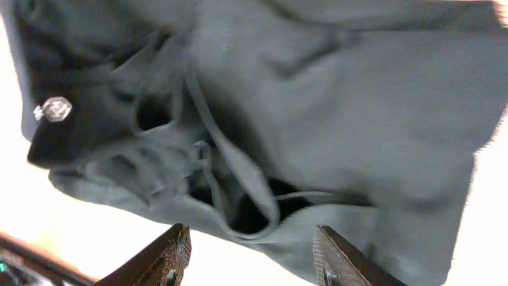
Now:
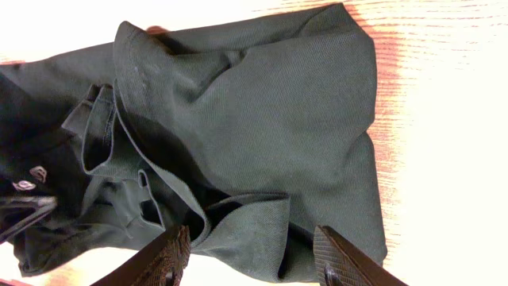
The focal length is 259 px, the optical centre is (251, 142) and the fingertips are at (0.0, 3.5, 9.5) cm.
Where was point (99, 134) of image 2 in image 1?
[156, 93]
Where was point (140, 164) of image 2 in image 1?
[198, 135]
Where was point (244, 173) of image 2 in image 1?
[324, 169]
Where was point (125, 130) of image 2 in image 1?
[192, 94]
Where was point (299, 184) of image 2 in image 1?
[387, 193]
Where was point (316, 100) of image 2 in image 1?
[442, 107]
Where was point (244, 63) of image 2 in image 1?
[359, 48]
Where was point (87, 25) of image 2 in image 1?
out of view
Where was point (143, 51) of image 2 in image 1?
[241, 7]
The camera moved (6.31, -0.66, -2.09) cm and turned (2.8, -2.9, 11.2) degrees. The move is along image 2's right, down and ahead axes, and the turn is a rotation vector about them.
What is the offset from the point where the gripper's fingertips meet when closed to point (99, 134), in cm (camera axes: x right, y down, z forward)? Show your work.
In image 1: (156, 93)
Lens distortion: small
Without the rotation = (156, 93) rotated by (-2.8, 2.9, -11.2) degrees = (165, 124)
Disparity in x = 165 − 99 = 66 px
Pixels from centre = 165 − 251 = -86 px
Depth = (focal length × move right − pixels from centre × move ahead) ÷ disparity = (259 × 6.31 − (-86) × (-2.09)) ÷ 66 = (1634.29 − 179.74) ÷ 66 = 1454.55 ÷ 66 = 22.0 cm
Right of the camera ≈ -13.1 cm
Down from the camera ≈ -0.6 cm
From the fingertips = (right, down, depth) − fingertips = (-13.1, -0.6, 22.0) − (0.0, 3.5, 9.5) = (-13.1, -4.1, 12.5) cm
Between the fingers? no
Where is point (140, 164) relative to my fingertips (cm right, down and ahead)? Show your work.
In image 1: (198, 135)
Lens distortion: small
Without the rotation = (198, 135) rotated by (-2.8, 2.9, -11.2) degrees = (212, 157)
Disparity in x = 212 − 140 = 72 px
Pixels from centre = 212 − 251 = -39 px
Depth = (focal length × move right − pixels from centre × move ahead) ÷ disparity = (259 × 6.31 − (-39) × (-2.09)) ÷ 72 = (1634.29 − 81.51) ÷ 72 = 1552.78 ÷ 72 = 21.6 cm
Right of the camera = (x − centre x) × depth ÷ focal length = (140 − 251) × 21.6 ÷ 259 = -9.3 cm
Down from the camera = (y − centre y) × depth ÷ focal length = (164 − 142) × 21.6 ÷ 259 = 1.8 cm
From the fingertips = (right, down, depth) − fingertips = (-9.3, 1.8, 21.6) − (0.0, 3.5, 9.5) = (-9.3, -1.7, 12.1) cm
Between the fingers? no
